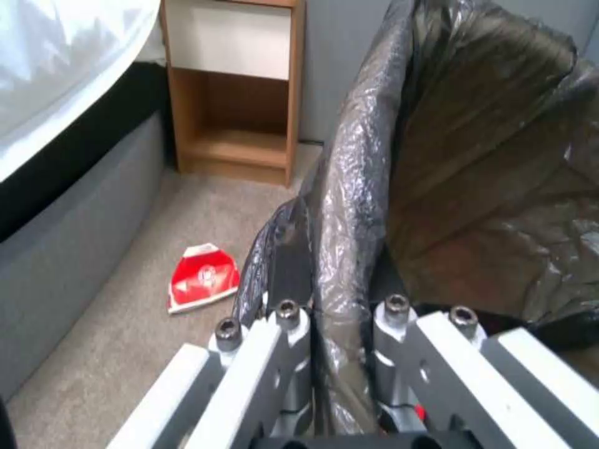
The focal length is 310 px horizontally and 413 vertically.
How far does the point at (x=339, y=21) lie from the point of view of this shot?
109.9 cm, roughly.

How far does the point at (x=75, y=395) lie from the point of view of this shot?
51.0 cm, roughly.

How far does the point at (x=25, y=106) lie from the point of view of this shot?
40.9 cm, roughly.

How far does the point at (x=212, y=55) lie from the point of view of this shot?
87.9 cm, roughly.

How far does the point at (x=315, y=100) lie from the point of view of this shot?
124.2 cm, roughly.

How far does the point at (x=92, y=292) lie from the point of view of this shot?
61.8 cm, roughly.

